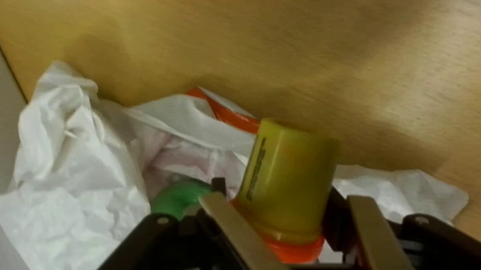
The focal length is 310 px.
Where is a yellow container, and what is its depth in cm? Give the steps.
Pixel: (292, 185)
Opposite edges: (242, 180), (326, 205)
Size in pixels = sqrt((326 - 242)**2 + (205 - 180)**2) = 88 px
Real size ~ 3.9 cm
Distance from the camera = focal length * real size / size in pixels = 310 * 3.9 / 88 = 13.7 cm
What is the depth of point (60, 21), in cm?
30.5
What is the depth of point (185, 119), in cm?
25.2
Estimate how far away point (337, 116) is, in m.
0.25
